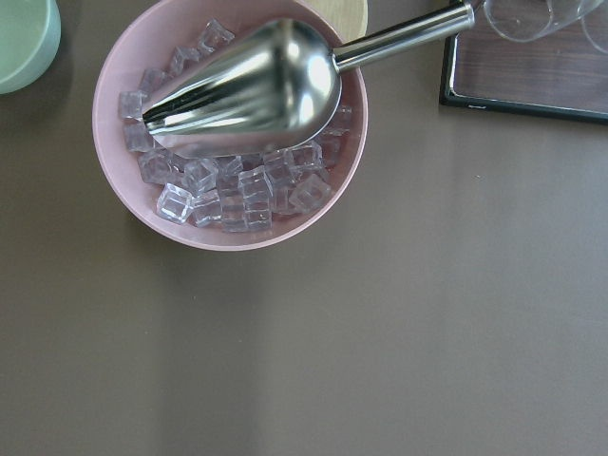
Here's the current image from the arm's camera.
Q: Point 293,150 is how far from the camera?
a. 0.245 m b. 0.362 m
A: b.
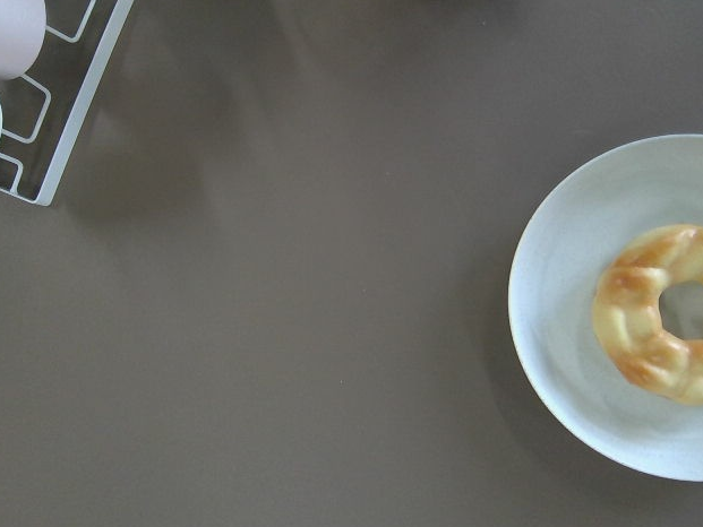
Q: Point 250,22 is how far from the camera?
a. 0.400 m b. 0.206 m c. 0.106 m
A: a.
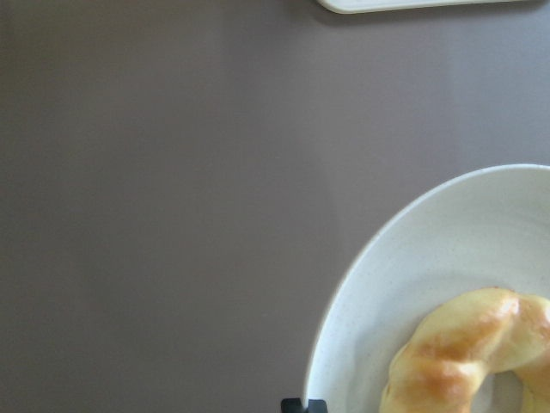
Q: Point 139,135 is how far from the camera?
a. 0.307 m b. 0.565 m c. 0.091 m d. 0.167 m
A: a.
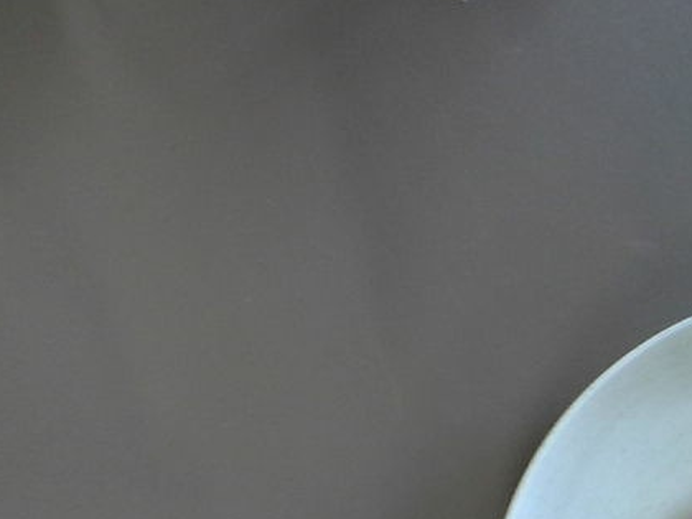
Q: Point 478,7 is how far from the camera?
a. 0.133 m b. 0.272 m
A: b.
